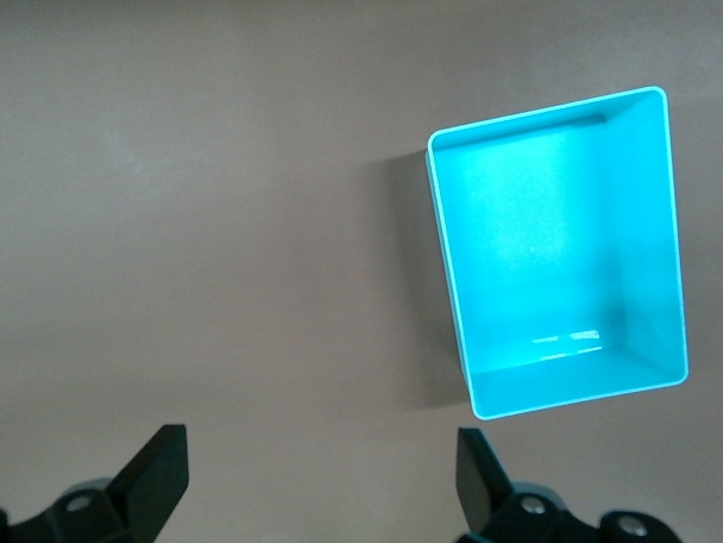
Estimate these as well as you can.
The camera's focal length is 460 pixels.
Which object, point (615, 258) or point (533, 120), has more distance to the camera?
Point (615, 258).

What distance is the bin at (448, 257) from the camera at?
About 49 cm.

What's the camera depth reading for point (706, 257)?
About 59 cm.

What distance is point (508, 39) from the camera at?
About 54 cm.

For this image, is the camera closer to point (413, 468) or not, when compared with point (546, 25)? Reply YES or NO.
NO.

